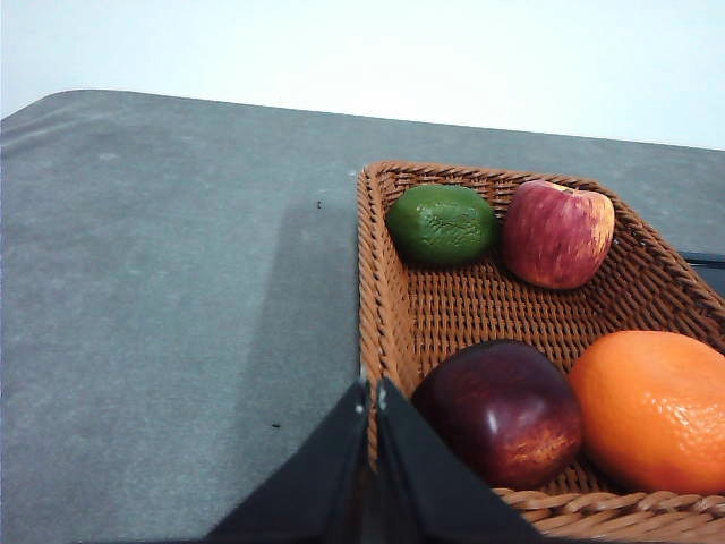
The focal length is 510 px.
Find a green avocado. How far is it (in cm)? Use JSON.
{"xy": [442, 224], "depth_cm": 34.3}
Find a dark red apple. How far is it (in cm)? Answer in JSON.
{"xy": [503, 411], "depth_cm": 19.1}
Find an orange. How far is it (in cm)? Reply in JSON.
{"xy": [650, 409], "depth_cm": 20.4}
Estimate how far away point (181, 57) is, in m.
0.66
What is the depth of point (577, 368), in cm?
23.8
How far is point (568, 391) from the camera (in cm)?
20.8
